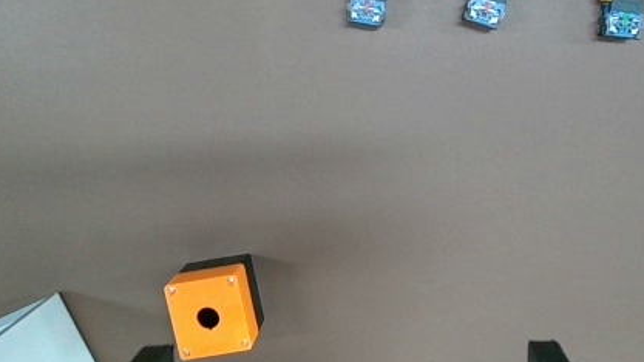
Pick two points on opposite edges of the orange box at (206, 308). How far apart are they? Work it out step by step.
Physical size: about 8.5 cm
Opposite edges: (170, 316), (258, 299)
Apparent size = sqrt((258 - 170)^2 + (316 - 299)^2) = 90 px
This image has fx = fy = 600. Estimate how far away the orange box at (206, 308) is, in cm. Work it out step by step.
Distance from the camera = focal length * physical size / apparent size = 600 * 8.5 / 90 = 56.7 cm
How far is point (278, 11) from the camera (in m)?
0.59
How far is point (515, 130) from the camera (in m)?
0.61
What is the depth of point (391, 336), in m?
0.64
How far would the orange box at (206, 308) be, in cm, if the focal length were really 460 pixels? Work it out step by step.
Distance from the camera = focal length * physical size / apparent size = 460 * 8.5 / 90 = 43.4 cm
